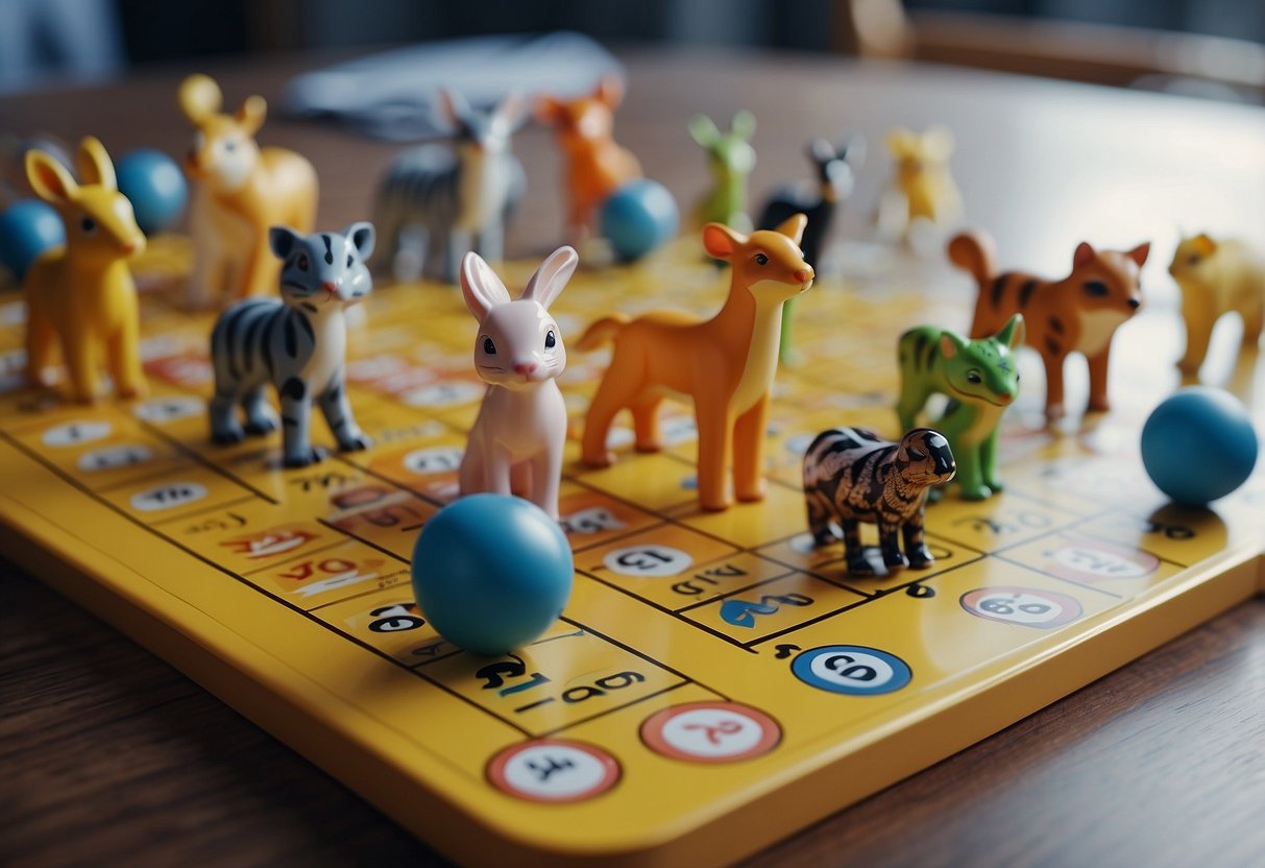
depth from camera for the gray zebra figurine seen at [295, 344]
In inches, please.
16.1 in
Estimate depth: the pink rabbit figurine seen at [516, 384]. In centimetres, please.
36.3 cm
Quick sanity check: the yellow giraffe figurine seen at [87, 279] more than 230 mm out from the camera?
yes
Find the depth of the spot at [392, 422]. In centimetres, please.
43.5 cm
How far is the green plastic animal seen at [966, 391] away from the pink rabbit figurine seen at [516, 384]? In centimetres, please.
8.3 cm
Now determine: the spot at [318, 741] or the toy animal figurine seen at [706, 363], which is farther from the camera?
the toy animal figurine seen at [706, 363]
